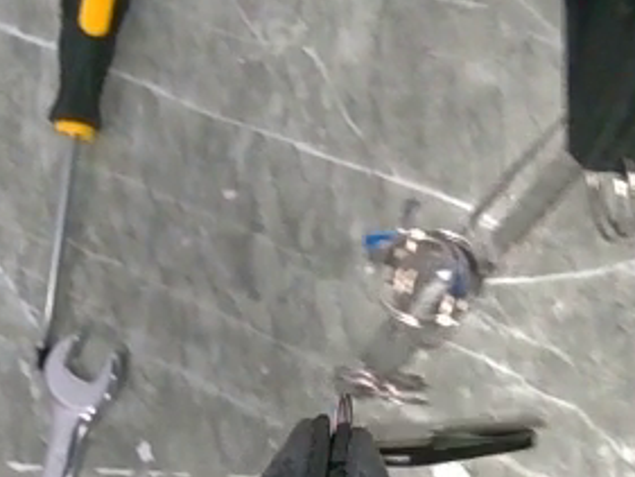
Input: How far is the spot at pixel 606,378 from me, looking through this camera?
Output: Around 0.355 metres.
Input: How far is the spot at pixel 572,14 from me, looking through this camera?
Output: Around 0.179 metres.
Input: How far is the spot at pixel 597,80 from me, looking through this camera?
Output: Around 0.172 metres.
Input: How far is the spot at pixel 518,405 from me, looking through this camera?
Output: Around 0.362 metres.
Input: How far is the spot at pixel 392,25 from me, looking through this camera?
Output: Around 0.405 metres.
